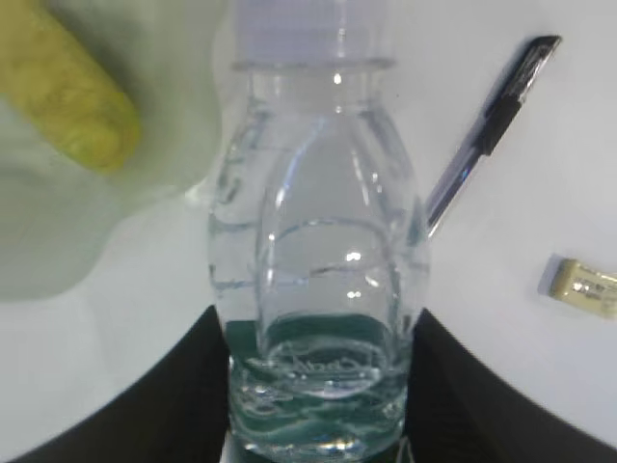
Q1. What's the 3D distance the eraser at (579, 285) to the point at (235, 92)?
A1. Somewhere around 7.8 in.

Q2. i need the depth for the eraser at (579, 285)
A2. I'd estimate 9.7 in.

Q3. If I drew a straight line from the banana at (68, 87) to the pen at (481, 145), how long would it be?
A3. I'd say 7.3 in.

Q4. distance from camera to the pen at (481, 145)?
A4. The pen at (481, 145) sits about 9.4 in away.

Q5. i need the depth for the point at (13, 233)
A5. Roughly 8.7 in from the viewpoint.

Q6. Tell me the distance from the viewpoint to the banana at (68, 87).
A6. Its depth is about 6.9 in.

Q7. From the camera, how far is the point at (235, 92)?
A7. The depth is 9.0 in.

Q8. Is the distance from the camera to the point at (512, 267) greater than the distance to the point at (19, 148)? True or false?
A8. True

